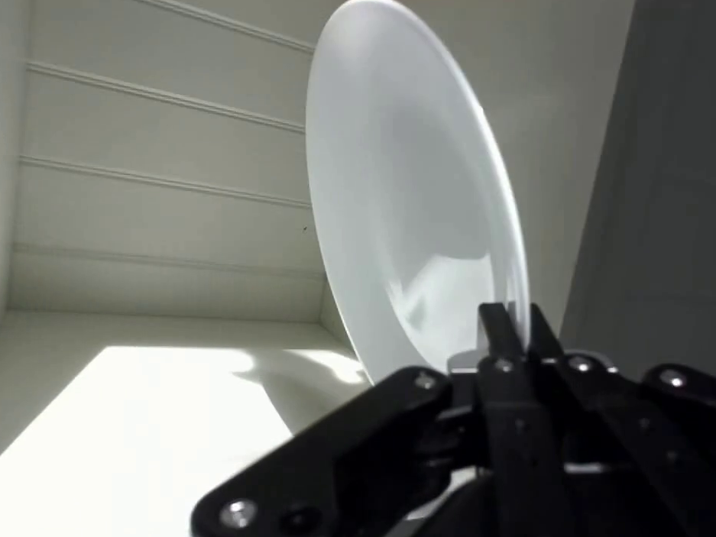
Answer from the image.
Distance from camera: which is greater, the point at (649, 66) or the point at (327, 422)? the point at (649, 66)
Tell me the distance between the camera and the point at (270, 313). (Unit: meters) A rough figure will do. roughly 0.52 m
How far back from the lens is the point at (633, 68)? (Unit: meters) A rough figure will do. roughly 0.24 m
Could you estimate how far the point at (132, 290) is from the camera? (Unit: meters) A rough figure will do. roughly 0.47 m
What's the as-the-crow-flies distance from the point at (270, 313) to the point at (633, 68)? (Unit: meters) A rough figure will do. roughly 0.37 m
